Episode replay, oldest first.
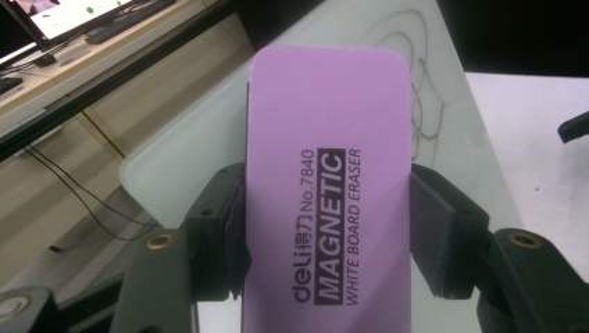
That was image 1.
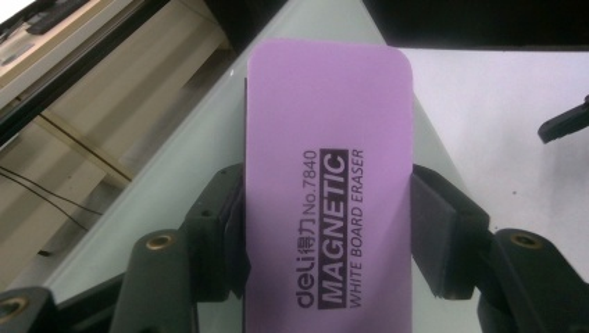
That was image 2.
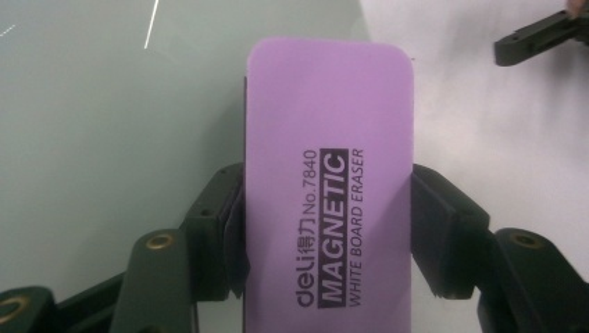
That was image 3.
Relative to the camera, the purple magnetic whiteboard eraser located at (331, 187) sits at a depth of 3.4 inches.
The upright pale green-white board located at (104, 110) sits 11.7 inches from the camera.
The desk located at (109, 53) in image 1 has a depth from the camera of 47.9 inches.
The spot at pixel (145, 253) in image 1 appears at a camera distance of 2.5 inches.
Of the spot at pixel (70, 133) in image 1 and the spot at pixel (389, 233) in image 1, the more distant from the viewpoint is the spot at pixel (70, 133) in image 1.
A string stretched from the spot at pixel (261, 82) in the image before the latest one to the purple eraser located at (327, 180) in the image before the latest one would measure 1.3 inches.
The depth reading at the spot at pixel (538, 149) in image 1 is 14.9 inches.
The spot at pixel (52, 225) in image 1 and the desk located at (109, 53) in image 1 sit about 28.0 inches from each other.
